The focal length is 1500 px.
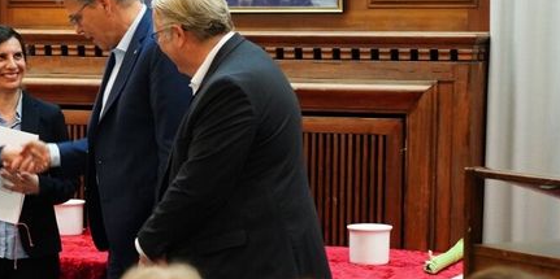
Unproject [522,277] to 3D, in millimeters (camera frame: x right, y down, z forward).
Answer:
(348, 199, 2196)

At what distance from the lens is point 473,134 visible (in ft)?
17.1

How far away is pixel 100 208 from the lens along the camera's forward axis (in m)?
4.09

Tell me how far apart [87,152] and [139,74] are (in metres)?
0.38

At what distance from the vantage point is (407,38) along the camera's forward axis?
5.21m

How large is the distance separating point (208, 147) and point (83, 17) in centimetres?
76

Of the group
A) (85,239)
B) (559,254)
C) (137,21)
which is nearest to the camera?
(559,254)

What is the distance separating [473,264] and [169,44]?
0.88 meters

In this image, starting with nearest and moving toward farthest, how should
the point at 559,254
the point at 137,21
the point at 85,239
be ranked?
the point at 559,254 < the point at 137,21 < the point at 85,239

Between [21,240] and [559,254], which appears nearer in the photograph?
[559,254]

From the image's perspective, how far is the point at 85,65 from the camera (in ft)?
18.5

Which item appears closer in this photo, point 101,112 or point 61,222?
point 101,112

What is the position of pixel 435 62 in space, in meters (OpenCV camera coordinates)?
(0.53, -0.26, 5.23)

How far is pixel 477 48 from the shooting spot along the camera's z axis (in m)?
5.21

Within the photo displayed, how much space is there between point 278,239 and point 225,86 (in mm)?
385

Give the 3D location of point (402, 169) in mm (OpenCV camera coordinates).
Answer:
(422, 105, 5282)

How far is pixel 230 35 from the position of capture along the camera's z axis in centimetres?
361

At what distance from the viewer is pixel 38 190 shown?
4199mm

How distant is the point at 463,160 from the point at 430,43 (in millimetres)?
414

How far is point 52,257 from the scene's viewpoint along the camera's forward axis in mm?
4264

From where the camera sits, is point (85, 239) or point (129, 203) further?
point (85, 239)

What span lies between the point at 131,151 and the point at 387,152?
1.59m

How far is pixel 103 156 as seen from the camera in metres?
3.94
